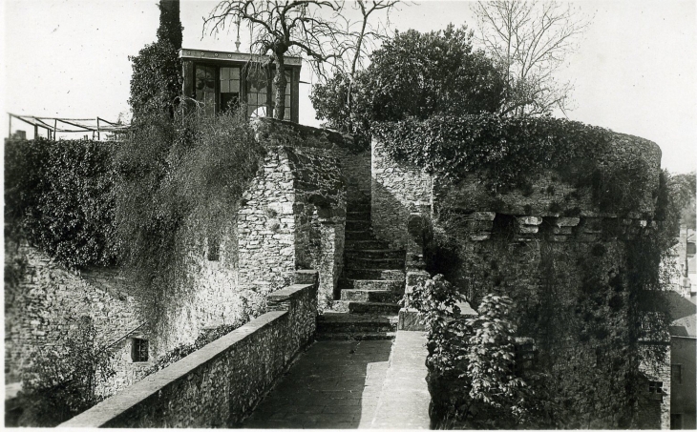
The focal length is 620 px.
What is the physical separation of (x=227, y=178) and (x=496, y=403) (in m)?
8.04

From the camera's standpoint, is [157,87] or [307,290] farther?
[157,87]

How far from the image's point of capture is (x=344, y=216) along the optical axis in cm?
1423

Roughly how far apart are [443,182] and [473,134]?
1340 mm

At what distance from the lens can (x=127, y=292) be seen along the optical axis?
16.5 meters

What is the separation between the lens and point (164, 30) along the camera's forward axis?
21.6m

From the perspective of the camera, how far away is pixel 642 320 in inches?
671

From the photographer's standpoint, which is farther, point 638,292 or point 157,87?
point 157,87

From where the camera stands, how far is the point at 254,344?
788cm

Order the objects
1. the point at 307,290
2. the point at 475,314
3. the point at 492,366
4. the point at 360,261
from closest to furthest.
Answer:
the point at 492,366, the point at 475,314, the point at 307,290, the point at 360,261

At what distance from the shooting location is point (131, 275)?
1603 centimetres

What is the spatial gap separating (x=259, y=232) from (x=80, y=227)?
5.82 meters

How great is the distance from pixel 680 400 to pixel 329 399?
22.4m

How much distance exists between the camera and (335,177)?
1433 centimetres

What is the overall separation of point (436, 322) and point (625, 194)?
386 inches

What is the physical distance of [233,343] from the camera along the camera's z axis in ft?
23.2

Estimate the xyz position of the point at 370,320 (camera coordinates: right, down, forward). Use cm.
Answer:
(42, 197, 1165)

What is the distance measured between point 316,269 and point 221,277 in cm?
226

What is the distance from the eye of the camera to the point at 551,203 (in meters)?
15.0

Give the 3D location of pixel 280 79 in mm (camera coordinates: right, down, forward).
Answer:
(-1951, -3902, 17766)

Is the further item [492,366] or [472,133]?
[472,133]

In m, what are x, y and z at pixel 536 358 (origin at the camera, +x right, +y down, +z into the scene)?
(4.55, 3.45, 15.07)

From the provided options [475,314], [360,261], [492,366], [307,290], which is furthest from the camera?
[360,261]
